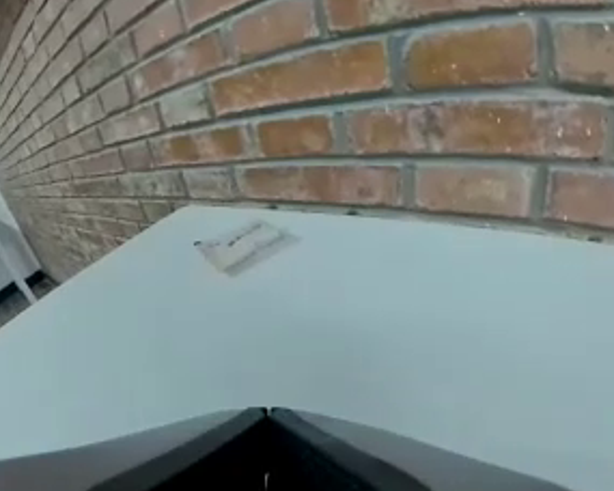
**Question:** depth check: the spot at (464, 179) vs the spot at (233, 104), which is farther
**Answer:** The spot at (233, 104).

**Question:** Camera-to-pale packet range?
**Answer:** Around 33.8 centimetres.

